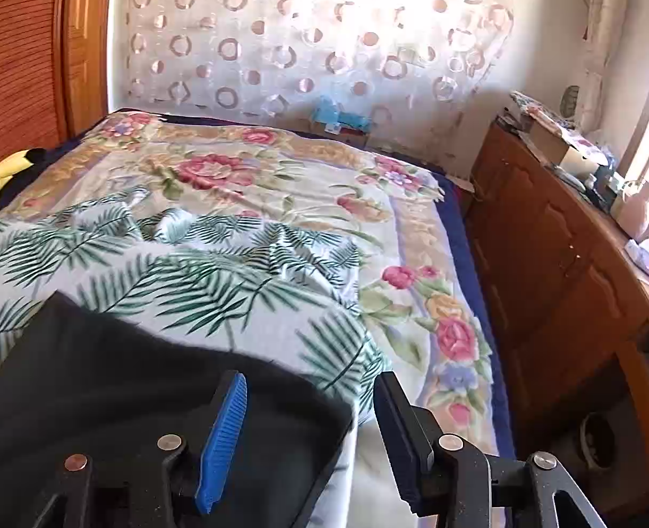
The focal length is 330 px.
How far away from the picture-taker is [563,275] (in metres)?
0.946

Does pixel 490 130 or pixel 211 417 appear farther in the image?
pixel 490 130

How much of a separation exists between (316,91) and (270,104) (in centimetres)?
27.2

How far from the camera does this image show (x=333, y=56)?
1629mm

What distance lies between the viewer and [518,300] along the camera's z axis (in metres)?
1.164

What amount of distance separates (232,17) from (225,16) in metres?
0.041

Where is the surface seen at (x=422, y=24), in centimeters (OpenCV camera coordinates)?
(54.8, -131.6, 146.0)

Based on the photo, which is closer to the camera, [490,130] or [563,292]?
[563,292]

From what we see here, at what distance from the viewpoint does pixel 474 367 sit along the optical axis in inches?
21.86

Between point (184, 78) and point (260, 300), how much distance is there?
6.739 ft

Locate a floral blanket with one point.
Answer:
[259,182]

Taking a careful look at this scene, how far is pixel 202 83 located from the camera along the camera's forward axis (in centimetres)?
174.1

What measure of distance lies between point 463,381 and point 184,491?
561 mm

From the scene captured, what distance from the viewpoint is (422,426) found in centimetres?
8.2

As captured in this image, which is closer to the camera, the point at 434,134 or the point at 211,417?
the point at 211,417

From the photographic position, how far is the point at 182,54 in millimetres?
1625

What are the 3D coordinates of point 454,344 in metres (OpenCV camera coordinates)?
(0.244, 0.143, 0.588)

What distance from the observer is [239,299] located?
0.221 metres
